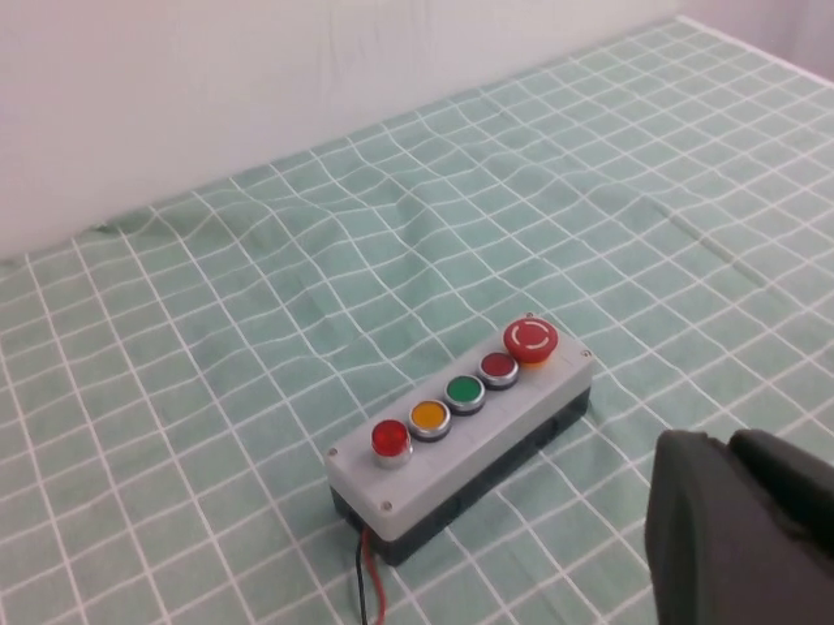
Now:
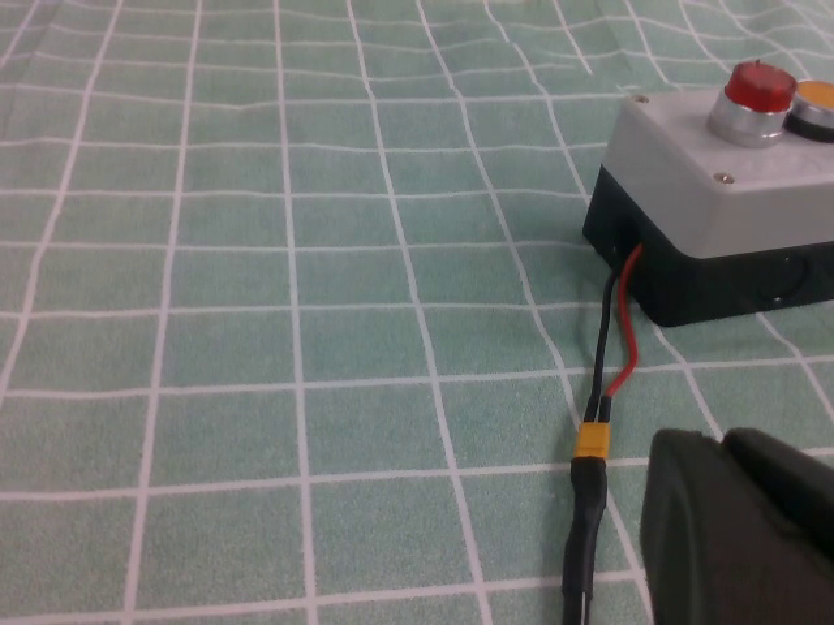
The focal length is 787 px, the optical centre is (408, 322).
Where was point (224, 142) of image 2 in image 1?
[90, 544]
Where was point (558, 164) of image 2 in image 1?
[308, 455]
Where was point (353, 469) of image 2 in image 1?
out of view
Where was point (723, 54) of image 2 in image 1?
[391, 284]
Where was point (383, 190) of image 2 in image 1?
[206, 535]
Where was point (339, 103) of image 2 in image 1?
[152, 466]
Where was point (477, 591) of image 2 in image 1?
out of view
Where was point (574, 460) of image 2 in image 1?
out of view
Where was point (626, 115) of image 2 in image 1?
[326, 466]
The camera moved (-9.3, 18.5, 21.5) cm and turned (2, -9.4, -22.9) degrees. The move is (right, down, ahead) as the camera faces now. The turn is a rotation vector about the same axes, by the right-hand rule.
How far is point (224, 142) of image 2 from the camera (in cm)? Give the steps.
Match in image 1: (90, 544)
Lens distortion: small
With the camera's turn undone = (90, 544) rotated by (-2, 9.4, 22.9) degrees = (165, 449)
Disparity in y = 449 - 142 = 307 px
Pixels from centre = 449 - 322 = 127 px
Depth = (focal length * move down - pixels from centre * move ahead) / disparity = (787 * 18.5 - 127 * 21.5) / 307 = (14559.5 - 2730.5) / 307 = 11829 / 307 = 38.5 cm
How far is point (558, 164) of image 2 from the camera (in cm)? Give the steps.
Match in image 1: (308, 455)
Lens distortion: small
With the camera's turn undone = (308, 455) rotated by (-2, 9.4, 22.9) degrees = (385, 457)
Disparity in y = 457 - 164 = 293 px
Pixels from centre = 457 - 322 = 135 px
Depth = (focal length * move down - pixels from centre * move ahead) / disparity = (787 * 18.5 - 135 * 21.5) / 293 = (14559.5 - 2902.5) / 293 = 11657 / 293 = 39.8 cm
